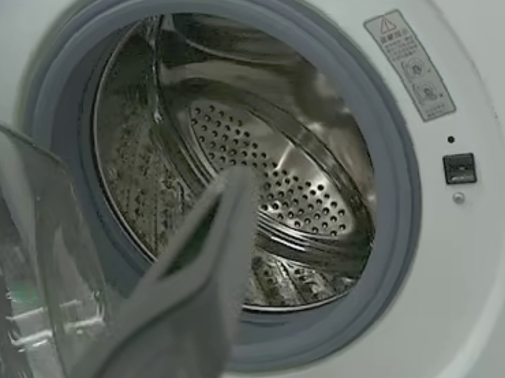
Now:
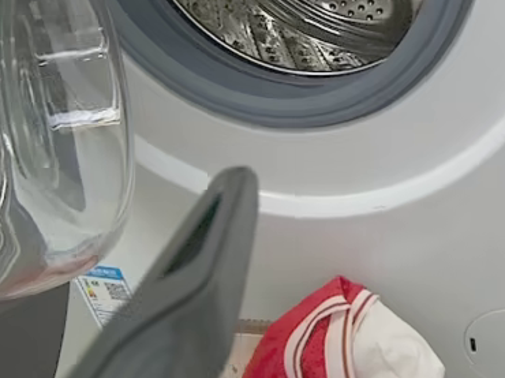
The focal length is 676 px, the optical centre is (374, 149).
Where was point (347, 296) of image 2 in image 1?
out of view
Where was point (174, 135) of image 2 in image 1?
out of view
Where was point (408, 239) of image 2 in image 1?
out of view
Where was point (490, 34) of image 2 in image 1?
[435, 280]
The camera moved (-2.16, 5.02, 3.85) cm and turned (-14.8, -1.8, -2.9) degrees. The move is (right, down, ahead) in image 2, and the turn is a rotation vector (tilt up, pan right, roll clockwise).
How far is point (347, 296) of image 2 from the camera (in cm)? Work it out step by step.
Same point in image 1: out of view, so can't triangulate
Depth ≈ 59.8 cm
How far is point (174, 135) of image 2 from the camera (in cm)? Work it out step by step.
Same point in image 1: out of view, so can't triangulate
Depth ≈ 61.7 cm
